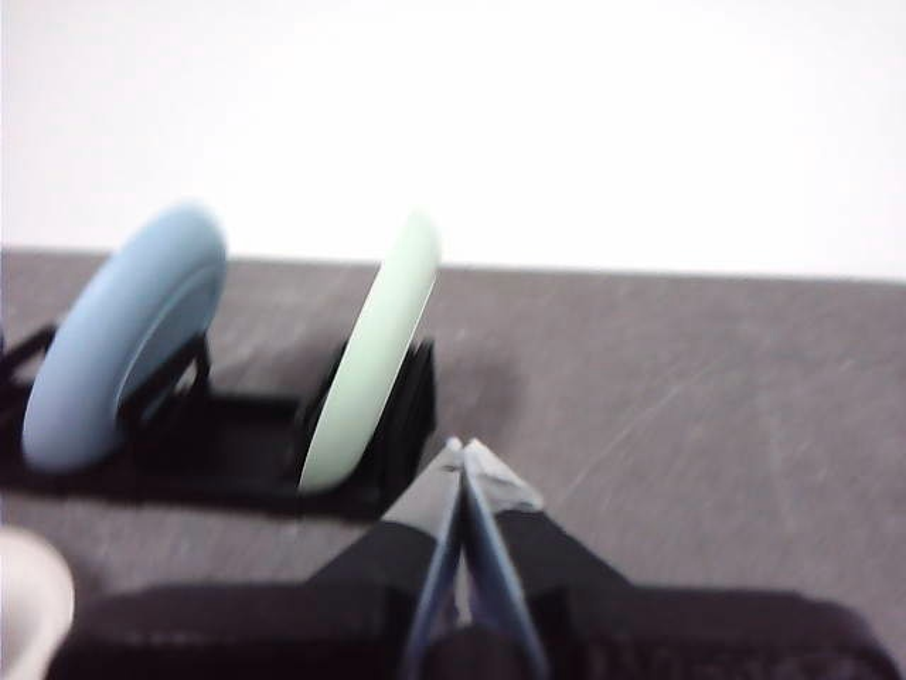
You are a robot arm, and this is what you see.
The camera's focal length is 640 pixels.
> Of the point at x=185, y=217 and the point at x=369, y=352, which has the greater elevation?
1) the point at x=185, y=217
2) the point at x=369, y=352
1) the point at x=185, y=217
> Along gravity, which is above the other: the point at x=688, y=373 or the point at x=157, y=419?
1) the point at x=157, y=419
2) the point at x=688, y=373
1) the point at x=157, y=419
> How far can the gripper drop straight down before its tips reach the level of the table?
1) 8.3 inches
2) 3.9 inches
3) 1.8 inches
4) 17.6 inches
1) 8.3 inches
